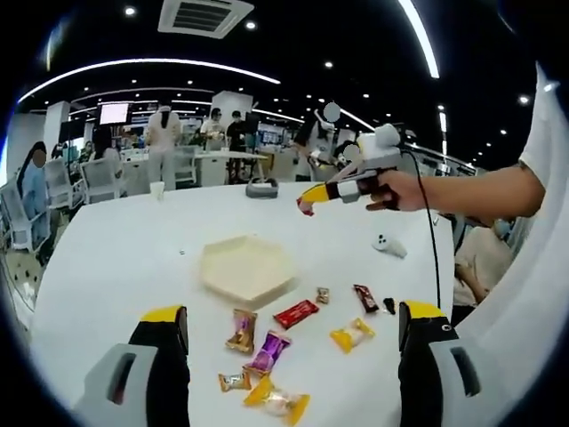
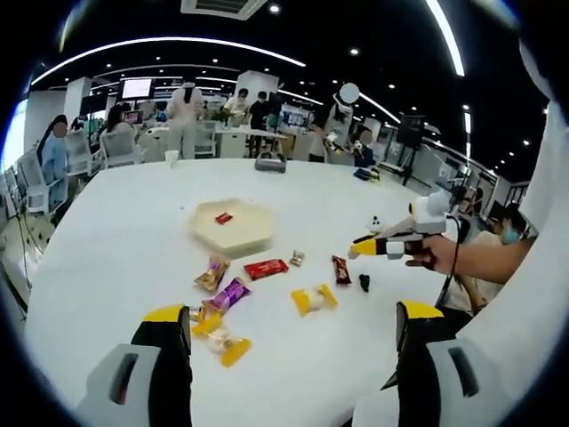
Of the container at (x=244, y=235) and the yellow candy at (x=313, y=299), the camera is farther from the container.
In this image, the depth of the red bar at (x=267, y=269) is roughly 35 centimetres.
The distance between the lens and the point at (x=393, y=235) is 31 centimetres.
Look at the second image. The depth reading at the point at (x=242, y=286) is 30 centimetres.
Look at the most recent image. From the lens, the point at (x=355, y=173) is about 133 centimetres away.
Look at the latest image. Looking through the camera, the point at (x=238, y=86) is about 456 centimetres away.
